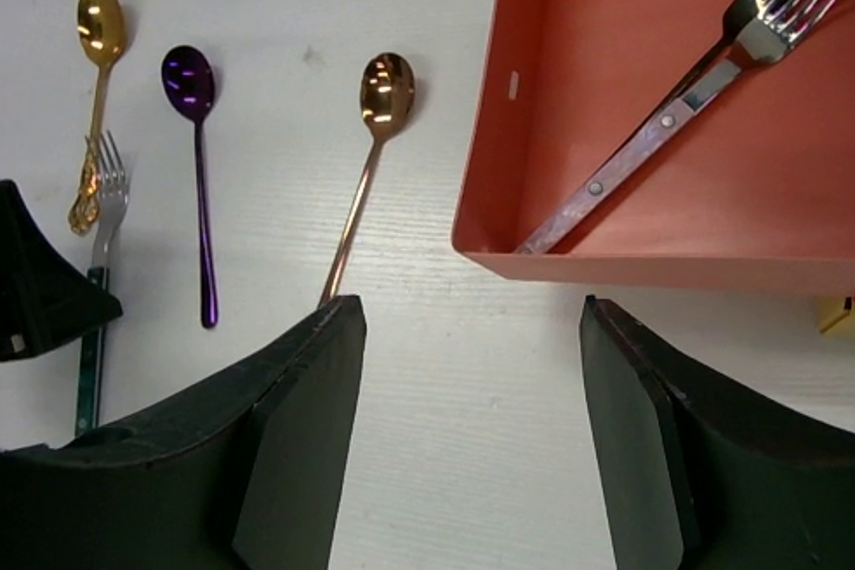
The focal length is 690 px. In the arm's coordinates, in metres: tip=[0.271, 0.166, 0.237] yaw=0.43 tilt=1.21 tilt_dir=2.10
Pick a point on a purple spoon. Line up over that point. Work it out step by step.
Purple spoon: at (186, 72)
Spot straight below the gripper: (587, 398)
Gap right in the image ≈ -0.265 m
Gap up in the image ≈ 0.227 m
Image right, in the arm's axes = (cos(yaw), sin(yaw)) = (cos(0.43), sin(0.43)) = (0.909, 0.417)
Image up, in the arm's axes = (-sin(yaw), cos(yaw)) = (-0.417, 0.909)
Move = gap right · image right + gap up · image up = -0.265 · (0.909, 0.417) + 0.227 · (-0.417, 0.909) = (-0.336, 0.096) m
New position = tip + move = (0.271, 0.166) + (-0.336, 0.096) = (-0.065, 0.262) m
Length of the move = √((-0.336)² + 0.096²) = 0.349 m
Lined up already (within 0.02 m)? 0.349 ≥ 0.02, so no
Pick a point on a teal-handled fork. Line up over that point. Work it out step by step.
Teal-handled fork: at (113, 188)
Spot straight below the gripper: (587, 398)
Gap right in the image ≈ -0.332 m
Gap up in the image ≈ 0.154 m
Image right, in the arm's axes = (cos(yaw), sin(yaw)) = (cos(0.43), sin(0.43)) = (0.909, 0.417)
Image up, in the arm's axes = (-sin(yaw), cos(yaw)) = (-0.417, 0.909)
Move = gap right · image right + gap up · image up = -0.332 · (0.909, 0.417) + 0.154 · (-0.417, 0.909) = (-0.366, 0.002) m
New position = tip + move = (0.271, 0.166) + (-0.366, 0.002) = (-0.095, 0.168) m
Length of the move = √((-0.366)² + 0.002²) = 0.366 m
Lined up already (within 0.02 m)? 0.366 ≥ 0.02, so no
